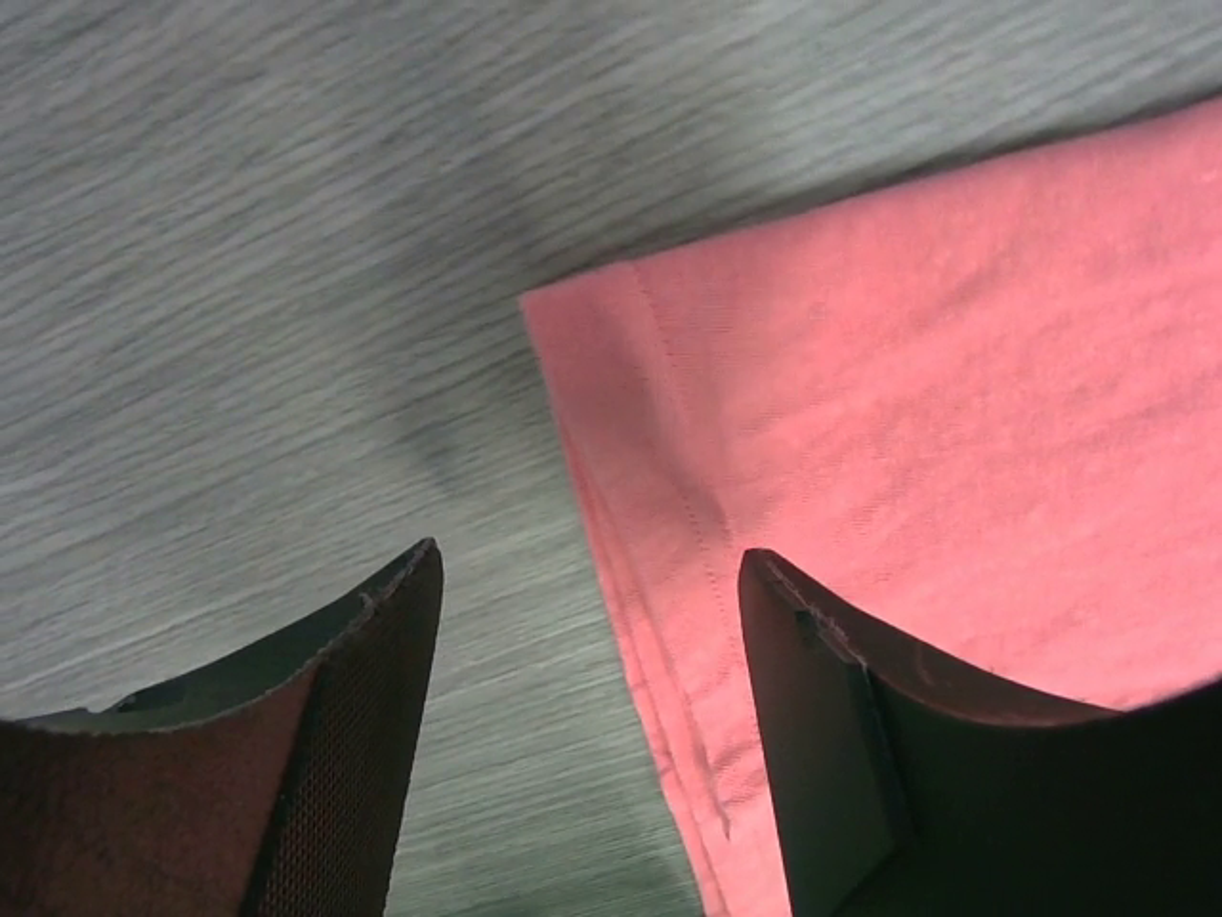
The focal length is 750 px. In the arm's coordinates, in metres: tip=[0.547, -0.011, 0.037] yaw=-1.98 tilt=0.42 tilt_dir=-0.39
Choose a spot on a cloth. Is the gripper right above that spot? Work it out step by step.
Cloth: pixel (940, 390)
Going straight down, the gripper lands at: (597, 517)
Gap right in the picture ≈ 0.068 m
Gap up in the picture ≈ 0.029 m
Picture right, in the arm's axes = (cos(yaw), sin(yaw)) = (cos(-1.98), sin(-1.98)) = (-0.398, -0.917)
Picture up, in the arm's axes = (-sin(yaw), cos(yaw)) = (0.917, -0.398)
Move = gap right × picture right + gap up × picture up = 0.068 × (-0.398, -0.917) + 0.029 × (0.917, -0.398) = (0.000, -0.074) m
Goal = tip + move = (0.547, -0.011) + (0.000, -0.074) = (0.547, -0.085) m
Distance to move = √(0.000² + (-0.074)²) = 0.074 m
Lined up (within 0.02 m)? 0.074 ≥ 0.02, so no
